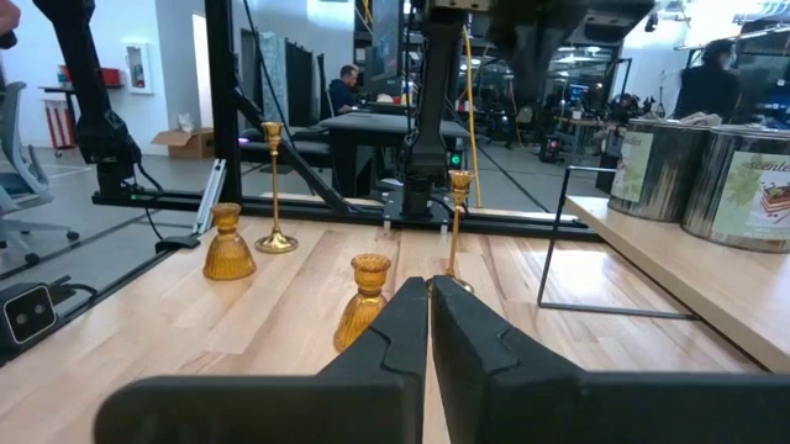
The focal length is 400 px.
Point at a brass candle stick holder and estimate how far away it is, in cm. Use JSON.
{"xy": [462, 178], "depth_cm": 47.5}
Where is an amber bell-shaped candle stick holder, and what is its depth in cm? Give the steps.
Location: (228, 265)
Opposite edges: (230, 204), (230, 279)
Apparent size = 279 - 204 = 75 px
Physical size ~ 9.9 cm
Distance = focal length * physical size / apparent size = 400 * 9.9 / 75 = 52.8 cm
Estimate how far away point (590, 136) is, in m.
5.424
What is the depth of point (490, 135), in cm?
652.2
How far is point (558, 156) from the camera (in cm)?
575.6
